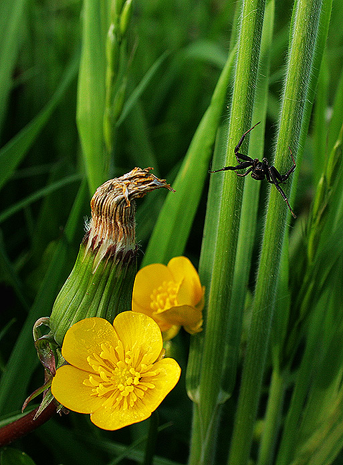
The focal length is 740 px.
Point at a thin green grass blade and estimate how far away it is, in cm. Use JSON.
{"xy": [188, 182], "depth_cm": 16.7}
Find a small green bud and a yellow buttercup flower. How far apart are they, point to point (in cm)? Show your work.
Small green bud: at (104, 254), depth: about 12.0 cm
Yellow buttercup flower: at (114, 370), depth: about 12.1 cm
Gap across the image: about 1.9 cm
Depth gap = 12.1 - 12.0 = 0.1 cm
Total distance = sqrt(gap across the image^2 + depth gap^2) = sqrt(1.9^2 + 0.1^2) = 1.9 cm
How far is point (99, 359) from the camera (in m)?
0.121
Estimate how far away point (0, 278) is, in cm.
20.1
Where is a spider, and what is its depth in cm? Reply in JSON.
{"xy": [260, 169], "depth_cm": 12.2}
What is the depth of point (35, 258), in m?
0.204
